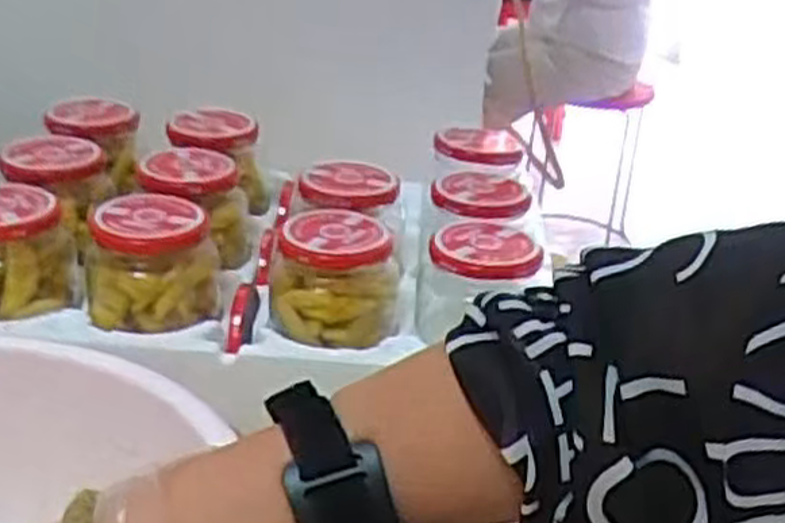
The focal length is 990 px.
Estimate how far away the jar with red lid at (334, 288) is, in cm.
63.1
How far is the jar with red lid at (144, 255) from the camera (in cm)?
62.6
